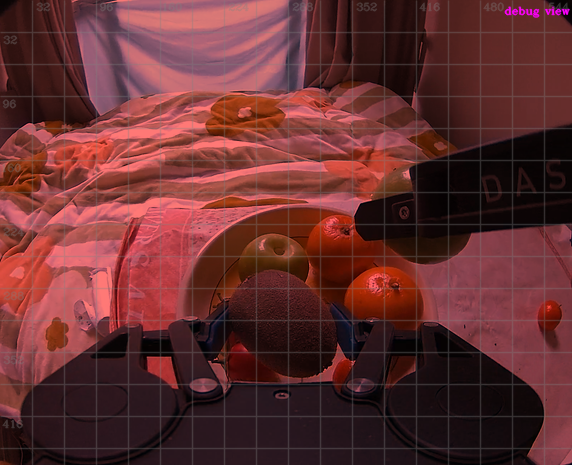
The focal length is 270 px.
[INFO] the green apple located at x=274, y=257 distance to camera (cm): 18.8
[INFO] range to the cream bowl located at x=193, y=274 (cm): 19.9
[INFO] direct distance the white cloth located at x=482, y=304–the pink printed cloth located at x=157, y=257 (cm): 34.4
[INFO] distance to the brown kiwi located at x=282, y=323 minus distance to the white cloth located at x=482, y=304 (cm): -10.7
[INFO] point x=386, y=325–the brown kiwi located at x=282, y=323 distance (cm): 4.6
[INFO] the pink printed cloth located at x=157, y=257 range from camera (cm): 24.5
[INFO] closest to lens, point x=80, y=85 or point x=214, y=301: point x=214, y=301
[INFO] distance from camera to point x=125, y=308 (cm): 19.9
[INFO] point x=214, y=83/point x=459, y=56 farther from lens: point x=214, y=83
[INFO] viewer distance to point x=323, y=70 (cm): 104.2
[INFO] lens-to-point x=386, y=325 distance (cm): 9.6
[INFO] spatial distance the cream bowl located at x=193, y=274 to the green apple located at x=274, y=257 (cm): 6.6
